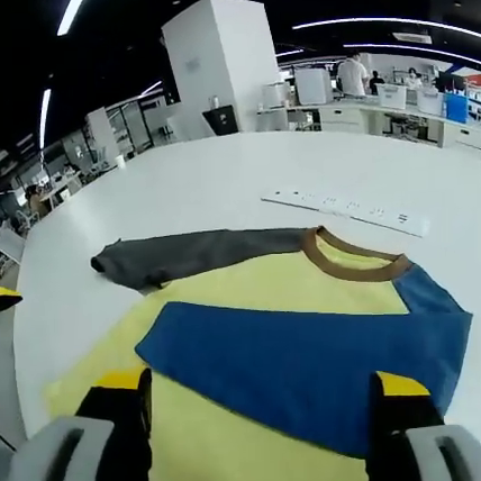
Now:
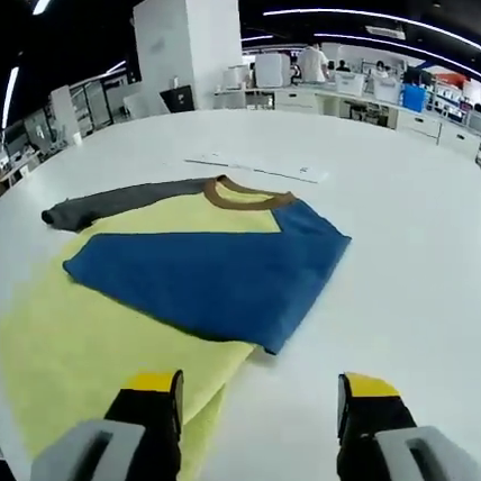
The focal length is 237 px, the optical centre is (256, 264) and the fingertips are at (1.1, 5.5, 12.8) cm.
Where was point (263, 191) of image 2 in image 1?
[375, 252]
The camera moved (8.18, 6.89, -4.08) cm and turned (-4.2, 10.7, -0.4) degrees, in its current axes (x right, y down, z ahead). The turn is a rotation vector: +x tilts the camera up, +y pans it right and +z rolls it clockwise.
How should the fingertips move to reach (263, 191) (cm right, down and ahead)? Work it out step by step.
In image 1: (375, 252)
Lens distortion: too large to triangulate
Estimated depth ~ 32.8 cm
Right of the camera ~ 1.0 cm
Down from the camera ~ -10.4 cm
From the fingertips = (right, down, depth) - fingertips = (1.0, -10.4, 32.8) - (1.1, 5.5, 12.8) = (-0.1, -15.9, 20.0) cm
Would closing now pinch that exact spot? no
